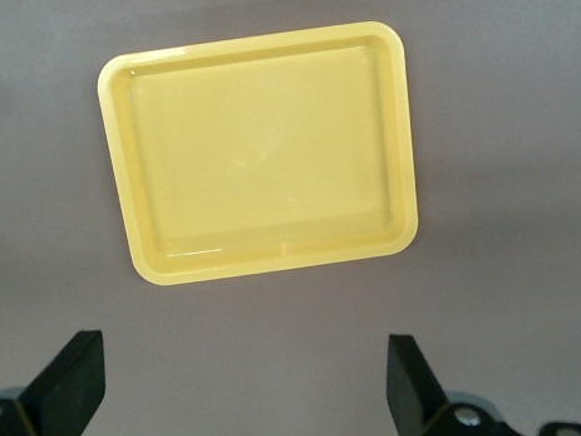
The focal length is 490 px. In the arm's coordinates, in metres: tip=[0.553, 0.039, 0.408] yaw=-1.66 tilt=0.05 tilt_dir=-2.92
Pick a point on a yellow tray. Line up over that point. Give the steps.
Yellow tray: pixel (261, 153)
Where the gripper would land: (265, 163)
Offset right in the image ≈ -0.004 m
Offset up in the image ≈ 0.012 m
Image right, in the arm's axes = (cos(yaw), sin(yaw)) = (cos(-1.66), sin(-1.66)) = (-0.089, -0.996)
Image up, in the arm's axes = (-sin(yaw), cos(yaw)) = (0.996, -0.089)
Move = offset right * image right + offset up * image up = -0.004 * (-0.089, -0.996) + 0.012 * (0.996, -0.089) = (0.012, 0.003) m
Goal = tip + move = (0.553, 0.039) + (0.012, 0.003) = (0.565, 0.042) m
Length of the move = sqrt(0.012^2 + 0.003^2) = 0.012 m
Lined up already (within 0.02 m)? 0.012 < 0.02, so yes
